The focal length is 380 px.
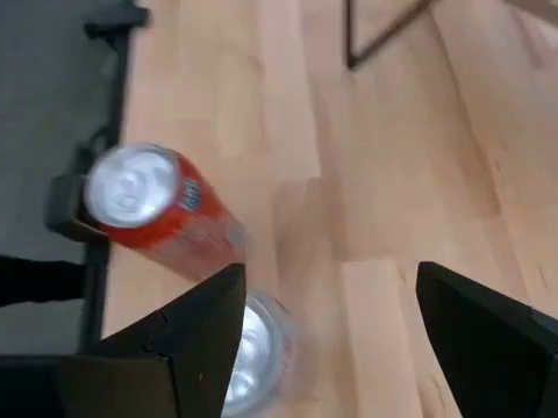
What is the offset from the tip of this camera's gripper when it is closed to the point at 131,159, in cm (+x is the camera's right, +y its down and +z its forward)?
(-10.2, -4.8, 11.7)

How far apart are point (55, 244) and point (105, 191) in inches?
49.06

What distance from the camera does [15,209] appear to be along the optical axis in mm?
1415

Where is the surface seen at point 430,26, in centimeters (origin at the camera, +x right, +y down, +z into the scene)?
(15.6, -18.8, 37.8)

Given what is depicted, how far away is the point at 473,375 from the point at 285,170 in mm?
277

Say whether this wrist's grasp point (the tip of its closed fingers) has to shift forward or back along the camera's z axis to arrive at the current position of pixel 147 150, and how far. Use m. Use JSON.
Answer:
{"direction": "forward", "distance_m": 0.116}

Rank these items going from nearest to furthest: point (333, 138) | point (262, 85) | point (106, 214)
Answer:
point (106, 214), point (333, 138), point (262, 85)

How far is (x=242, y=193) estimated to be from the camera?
1.121 ft

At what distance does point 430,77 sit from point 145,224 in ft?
0.962

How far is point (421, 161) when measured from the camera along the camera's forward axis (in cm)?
32.1

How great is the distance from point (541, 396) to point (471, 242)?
254 millimetres

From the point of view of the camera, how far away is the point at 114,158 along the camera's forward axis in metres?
0.228

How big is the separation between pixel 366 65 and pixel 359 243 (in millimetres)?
185

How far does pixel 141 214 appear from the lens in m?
0.211

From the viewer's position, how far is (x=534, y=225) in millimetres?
283

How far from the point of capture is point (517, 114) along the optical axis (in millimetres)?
322

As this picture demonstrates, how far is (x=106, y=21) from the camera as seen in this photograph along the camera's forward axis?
455 mm

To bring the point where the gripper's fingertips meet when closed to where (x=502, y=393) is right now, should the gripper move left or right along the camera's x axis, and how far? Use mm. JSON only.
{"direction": "right", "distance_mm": 24}

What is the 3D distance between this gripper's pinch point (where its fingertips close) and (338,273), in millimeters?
194

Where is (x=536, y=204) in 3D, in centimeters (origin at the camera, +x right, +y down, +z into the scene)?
(20.6, -0.3, 28.8)

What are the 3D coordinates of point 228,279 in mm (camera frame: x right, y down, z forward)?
(-12, 17, 92)

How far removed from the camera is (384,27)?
38.6 centimetres

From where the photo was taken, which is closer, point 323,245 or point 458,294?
point 458,294

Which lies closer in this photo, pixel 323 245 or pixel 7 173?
pixel 323 245

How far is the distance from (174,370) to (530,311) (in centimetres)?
6.7

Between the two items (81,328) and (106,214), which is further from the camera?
(81,328)

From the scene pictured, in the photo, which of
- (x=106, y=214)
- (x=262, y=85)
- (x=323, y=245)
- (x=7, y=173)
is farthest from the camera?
(x=7, y=173)
